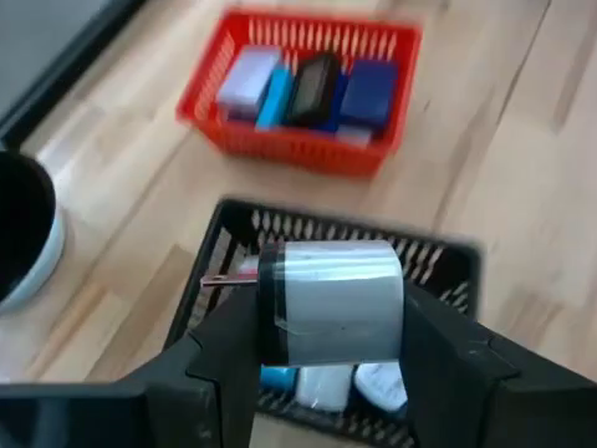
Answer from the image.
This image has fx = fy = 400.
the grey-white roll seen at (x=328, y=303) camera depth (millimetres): 90
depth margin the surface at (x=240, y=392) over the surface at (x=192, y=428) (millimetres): 24
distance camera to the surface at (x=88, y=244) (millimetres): 303
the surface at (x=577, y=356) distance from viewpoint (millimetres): 239
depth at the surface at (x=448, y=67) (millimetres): 339
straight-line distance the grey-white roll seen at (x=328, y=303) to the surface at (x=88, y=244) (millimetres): 271
